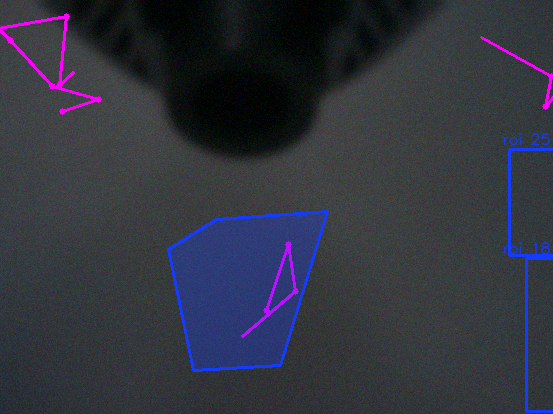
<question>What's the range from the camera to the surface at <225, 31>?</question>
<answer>In this image, the depth of the surface at <225, 31> is roughly 9.0 cm.</answer>
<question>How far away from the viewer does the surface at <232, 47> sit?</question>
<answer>The distance between the lens and the surface at <232, 47> is 8.9 cm.</answer>
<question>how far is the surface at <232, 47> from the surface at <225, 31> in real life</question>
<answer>The surface at <225, 31> and the surface at <232, 47> are 0.5 cm apart.</answer>
